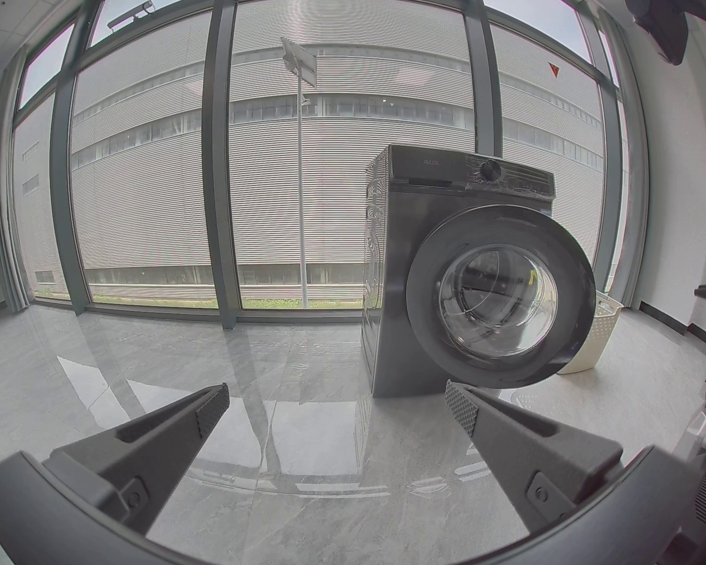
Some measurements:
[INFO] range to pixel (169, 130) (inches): 35
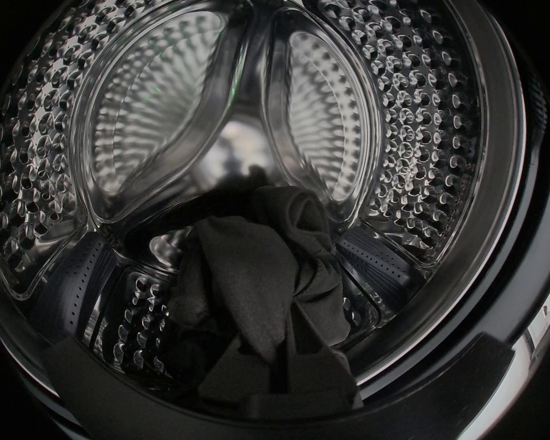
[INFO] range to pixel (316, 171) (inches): 9
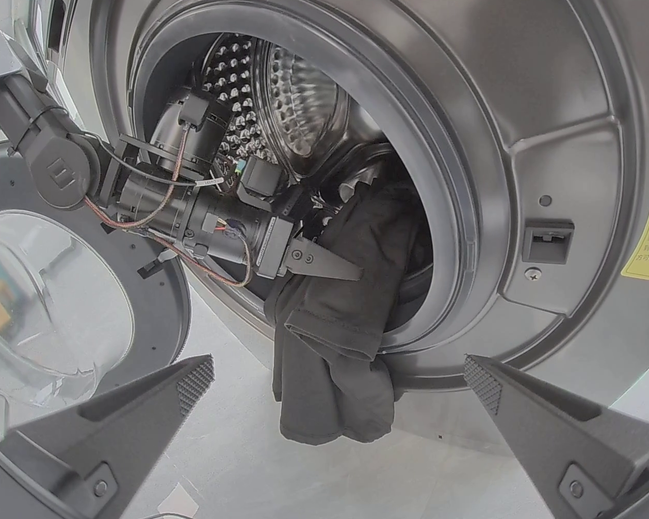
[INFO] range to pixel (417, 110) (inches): 4
